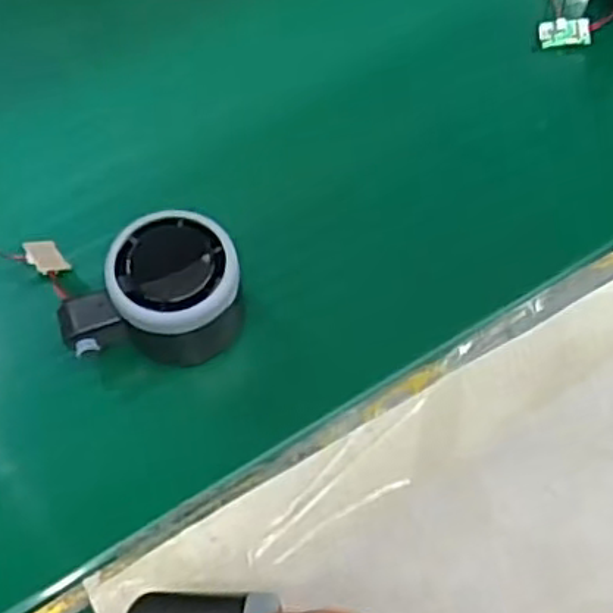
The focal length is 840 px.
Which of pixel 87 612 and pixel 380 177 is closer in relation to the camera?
pixel 87 612

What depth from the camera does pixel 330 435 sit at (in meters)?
0.39

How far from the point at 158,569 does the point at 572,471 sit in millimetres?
185

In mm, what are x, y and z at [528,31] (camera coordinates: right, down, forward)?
(137, -170, 515)

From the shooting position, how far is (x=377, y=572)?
13.84 inches

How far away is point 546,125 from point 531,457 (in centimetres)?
21.9

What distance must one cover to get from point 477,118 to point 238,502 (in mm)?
271

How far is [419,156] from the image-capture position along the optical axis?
497mm

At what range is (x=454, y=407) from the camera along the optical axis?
385 mm

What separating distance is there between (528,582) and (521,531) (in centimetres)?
2.1

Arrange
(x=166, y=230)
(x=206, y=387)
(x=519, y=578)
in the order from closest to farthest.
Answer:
(x=519, y=578)
(x=166, y=230)
(x=206, y=387)

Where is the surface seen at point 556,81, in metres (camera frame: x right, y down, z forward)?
(0.151, -0.136, 0.501)

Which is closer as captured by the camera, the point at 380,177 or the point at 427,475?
the point at 427,475

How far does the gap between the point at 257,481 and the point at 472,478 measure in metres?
0.10

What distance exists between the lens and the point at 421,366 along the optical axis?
403mm

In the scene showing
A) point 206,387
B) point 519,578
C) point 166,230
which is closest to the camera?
point 519,578

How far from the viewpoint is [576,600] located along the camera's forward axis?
34.6 cm

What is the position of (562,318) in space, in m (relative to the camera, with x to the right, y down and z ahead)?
(0.126, 0.006, 0.410)

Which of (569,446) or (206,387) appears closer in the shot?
(569,446)

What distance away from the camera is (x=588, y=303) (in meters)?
0.41

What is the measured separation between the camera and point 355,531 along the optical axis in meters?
0.36

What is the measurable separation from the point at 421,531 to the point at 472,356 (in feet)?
0.29

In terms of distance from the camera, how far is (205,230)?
0.39 metres
